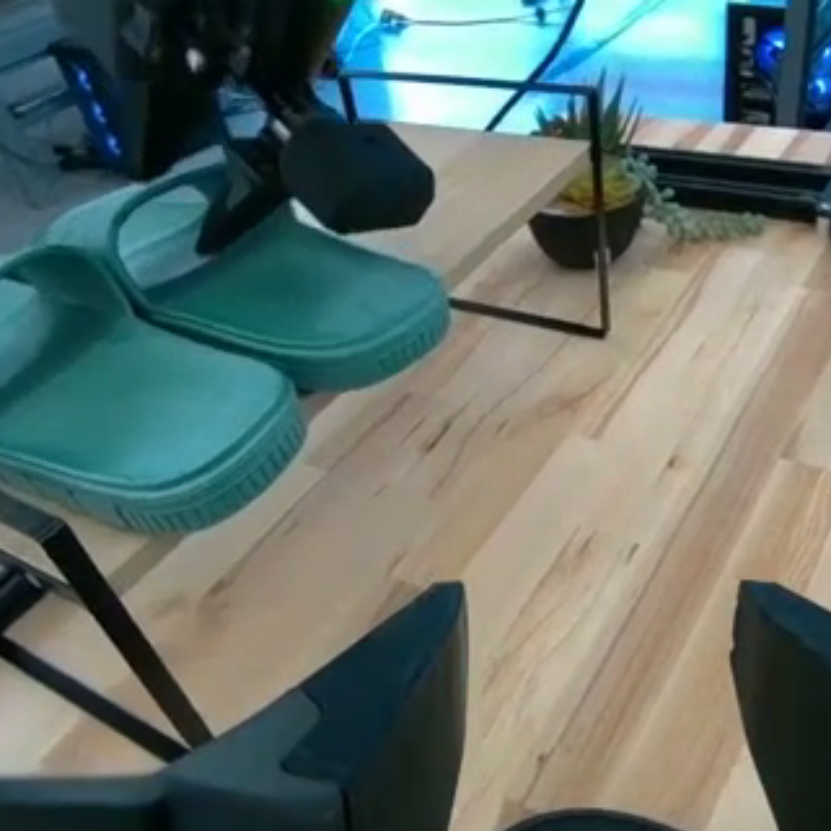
Q1. Picture the gripper moving 5 inches forward the way it points: would its fingertips end up past the teal slide at pixel (128, 423)?
A1. No

Q2. Toward which side edge of the image should the teal slide at pixel (128, 423) be moved to line up with the gripper?
A2. Right

